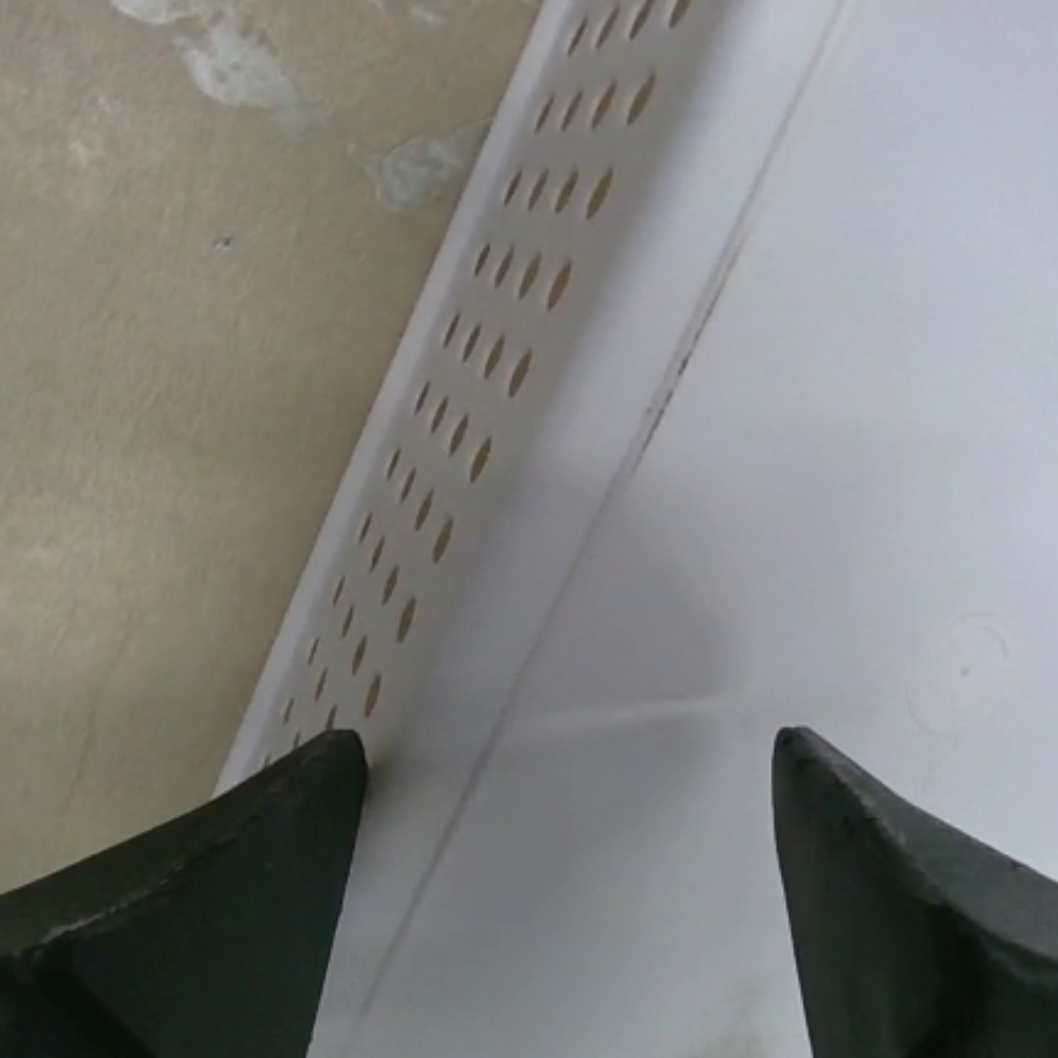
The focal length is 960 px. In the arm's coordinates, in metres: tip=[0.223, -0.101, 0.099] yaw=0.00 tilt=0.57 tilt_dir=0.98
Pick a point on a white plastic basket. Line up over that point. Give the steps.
White plastic basket: pixel (887, 373)
Where the gripper would land: (562, 741)
Gap right in the image ≈ 0.051 m
Gap up in the image ≈ 0.055 m
Image right, in the arm's axes = (cos(yaw), sin(yaw)) = (cos(0.00), sin(0.00)) = (1.000, 0.000)
Image up, in the arm's axes = (-sin(yaw), cos(yaw)) = (0.000, 1.000)
Move = gap right × image right + gap up × image up = 0.051 × (1.000, 0.000) + 0.055 × (0.000, 1.000) = (0.051, 0.055) m
Target = tip + move = (0.223, -0.101) + (0.051, 0.055) = (0.274, -0.046) m
Distance to move = √(0.051² + 0.055²) = 0.075 m
Lined up already (within 0.02 m)? 0.075 ≥ 0.02, so no
